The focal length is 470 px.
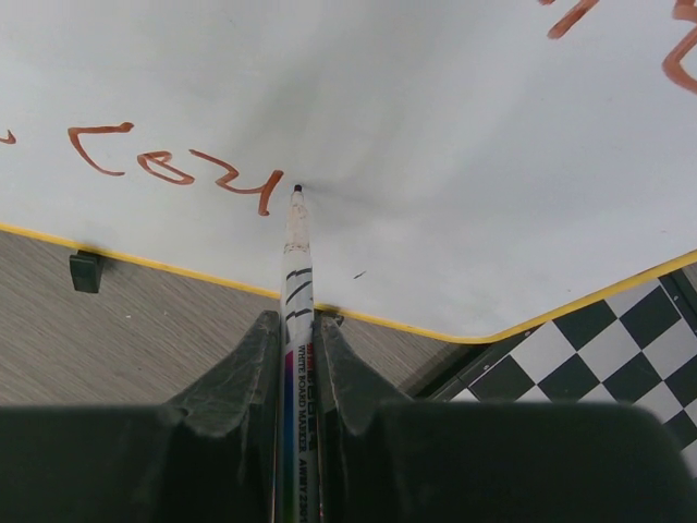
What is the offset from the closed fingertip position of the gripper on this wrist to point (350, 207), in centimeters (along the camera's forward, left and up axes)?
(3.9, -1.7, 4.1)

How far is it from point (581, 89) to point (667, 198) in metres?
0.061

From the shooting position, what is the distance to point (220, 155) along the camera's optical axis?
16.6cm

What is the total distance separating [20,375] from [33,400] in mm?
21

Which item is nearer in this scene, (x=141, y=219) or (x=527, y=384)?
(x=141, y=219)

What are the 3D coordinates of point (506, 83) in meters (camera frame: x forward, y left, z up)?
(0.127, -0.041, 0.046)

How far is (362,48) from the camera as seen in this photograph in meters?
0.121

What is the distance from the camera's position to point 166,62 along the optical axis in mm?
130

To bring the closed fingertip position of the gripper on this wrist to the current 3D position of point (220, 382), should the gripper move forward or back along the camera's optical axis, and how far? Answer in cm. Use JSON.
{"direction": "back", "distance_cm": 6.1}

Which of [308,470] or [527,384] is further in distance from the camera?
[527,384]

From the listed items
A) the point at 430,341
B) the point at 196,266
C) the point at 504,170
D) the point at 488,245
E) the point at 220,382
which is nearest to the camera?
the point at 220,382

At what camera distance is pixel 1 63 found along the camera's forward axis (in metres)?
0.136

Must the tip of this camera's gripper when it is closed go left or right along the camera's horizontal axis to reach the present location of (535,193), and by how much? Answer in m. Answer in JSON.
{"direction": "right", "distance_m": 0.080}

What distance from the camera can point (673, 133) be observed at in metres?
0.137

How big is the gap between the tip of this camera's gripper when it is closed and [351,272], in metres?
0.094

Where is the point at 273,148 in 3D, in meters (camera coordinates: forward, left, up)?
(0.160, 0.026, 0.039)

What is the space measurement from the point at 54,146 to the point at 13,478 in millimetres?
179

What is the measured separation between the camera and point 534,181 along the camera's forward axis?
16.1cm

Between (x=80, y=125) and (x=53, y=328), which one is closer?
(x=80, y=125)

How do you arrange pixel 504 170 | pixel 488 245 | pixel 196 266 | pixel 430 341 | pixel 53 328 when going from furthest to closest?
1. pixel 430 341
2. pixel 53 328
3. pixel 196 266
4. pixel 488 245
5. pixel 504 170

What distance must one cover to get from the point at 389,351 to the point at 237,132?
0.218 m

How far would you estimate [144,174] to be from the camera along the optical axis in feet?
0.596

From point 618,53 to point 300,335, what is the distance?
0.104 metres

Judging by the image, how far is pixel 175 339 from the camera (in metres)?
0.301

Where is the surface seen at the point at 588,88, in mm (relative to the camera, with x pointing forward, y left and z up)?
(126, -61, 44)

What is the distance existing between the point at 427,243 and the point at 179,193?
10.7cm

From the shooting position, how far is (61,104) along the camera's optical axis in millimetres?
149
